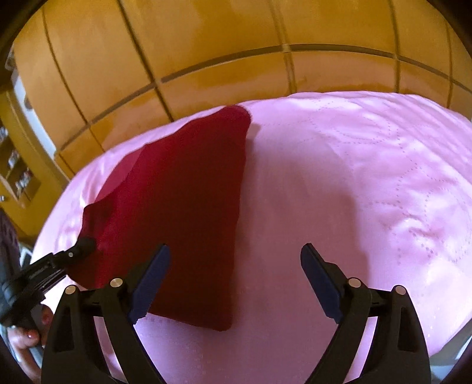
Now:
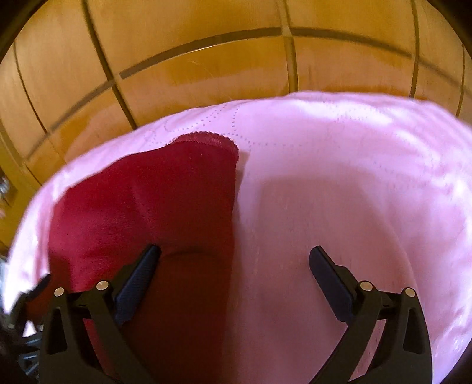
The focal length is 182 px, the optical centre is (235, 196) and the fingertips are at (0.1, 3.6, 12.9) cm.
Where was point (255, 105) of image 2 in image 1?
[262, 103]
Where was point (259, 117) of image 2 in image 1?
[264, 110]
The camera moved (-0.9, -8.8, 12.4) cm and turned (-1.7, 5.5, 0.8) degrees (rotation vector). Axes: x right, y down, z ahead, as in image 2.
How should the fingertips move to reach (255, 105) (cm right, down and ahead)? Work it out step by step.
Match in image 1: (262, 103)
Lens distortion: too large to triangulate
Estimated depth ≈ 28.4 cm
Right of the camera ≈ 3.4 cm
Down from the camera ≈ -15.5 cm
From the fingertips = (right, down, depth) - fingertips = (3.4, -15.5, 28.4) - (0.1, 3.6, 12.9) = (3.3, -19.1, 15.5) cm
Would the fingertips close on that exact spot? no
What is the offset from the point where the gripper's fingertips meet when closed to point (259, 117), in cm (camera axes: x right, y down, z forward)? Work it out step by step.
Match in image 1: (264, 110)
Lens distortion: too large to triangulate
Estimated depth ≈ 25.8 cm
Right of the camera ≈ 3.6 cm
Down from the camera ≈ -12.1 cm
From the fingertips = (right, down, depth) - fingertips = (3.6, -12.1, 25.8) - (0.1, 3.6, 12.9) = (3.5, -15.7, 12.9) cm
Would the fingertips close on that exact spot? no
